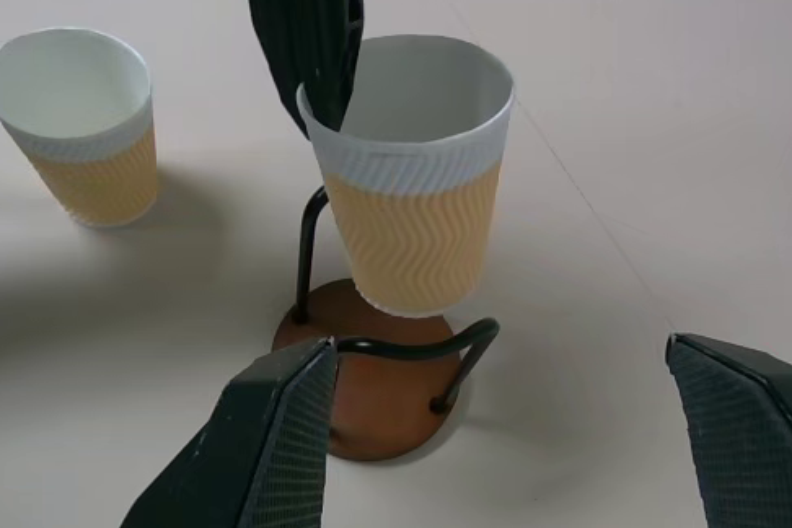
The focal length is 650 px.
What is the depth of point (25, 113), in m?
0.313
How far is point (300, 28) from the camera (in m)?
0.197
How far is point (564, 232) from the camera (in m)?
0.418
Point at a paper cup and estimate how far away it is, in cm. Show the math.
Position in the image: (69, 90)
Edges: (32, 160), (147, 75)
Size in the image = √((147 - 32)² + (160 - 75)²) = 143 px
Real size ≈ 6.8 cm
Depth = focal length · real size / size in the image = 650 · 6.8 / 143 = 30.9 cm
